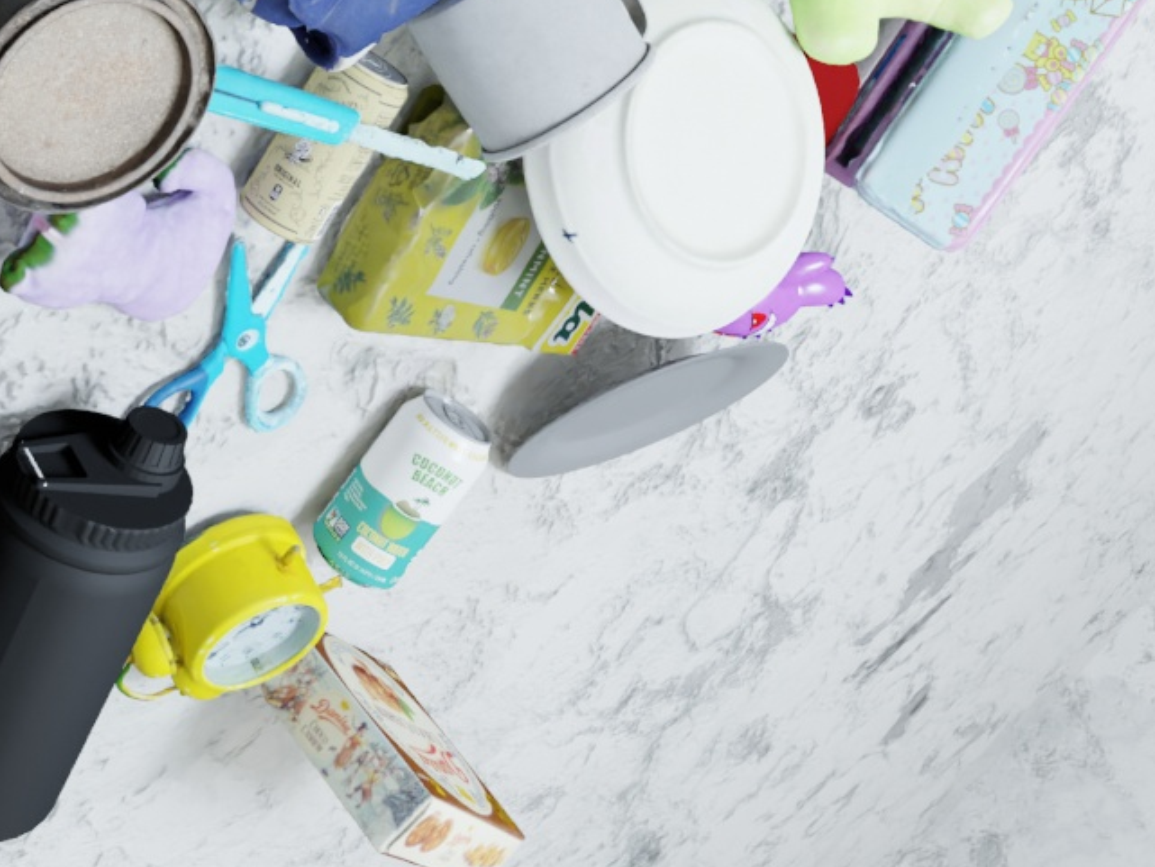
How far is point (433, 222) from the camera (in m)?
0.779
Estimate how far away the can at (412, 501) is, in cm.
87.1
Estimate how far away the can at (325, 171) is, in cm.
68.6
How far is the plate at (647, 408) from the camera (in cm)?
96.9
